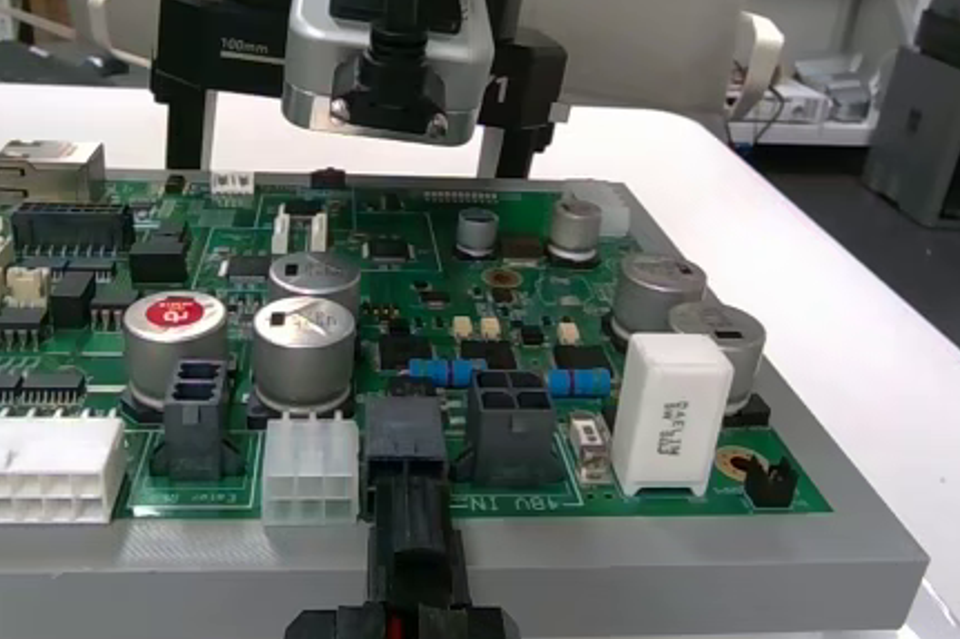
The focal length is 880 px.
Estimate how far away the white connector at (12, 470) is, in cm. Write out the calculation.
Physical size ≈ 1.5 cm
Endpoints: (12, 417), (12, 522)
Apparent size = 522 − 417 = 105 px
Depth = focal length × physical size ÷ apparent size = 880 × 1.5 ÷ 105 = 12.6 cm
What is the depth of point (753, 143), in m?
2.794
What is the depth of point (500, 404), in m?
0.134
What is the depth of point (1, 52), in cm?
177.4
